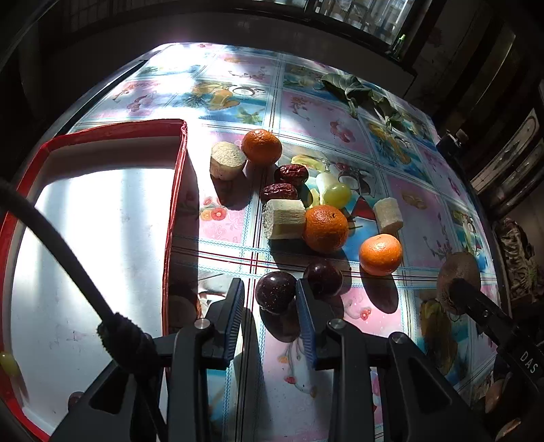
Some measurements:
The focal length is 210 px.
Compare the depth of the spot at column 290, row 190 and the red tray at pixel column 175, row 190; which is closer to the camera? the red tray at pixel column 175, row 190
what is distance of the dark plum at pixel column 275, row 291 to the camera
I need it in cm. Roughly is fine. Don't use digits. twelve centimetres
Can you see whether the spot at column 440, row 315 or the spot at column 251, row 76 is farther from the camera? the spot at column 251, row 76
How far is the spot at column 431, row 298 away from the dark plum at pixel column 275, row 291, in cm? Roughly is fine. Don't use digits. eighteen centimetres
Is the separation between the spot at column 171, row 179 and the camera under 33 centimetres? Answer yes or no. yes
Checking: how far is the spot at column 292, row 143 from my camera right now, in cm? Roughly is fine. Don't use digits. twenty-two centimetres
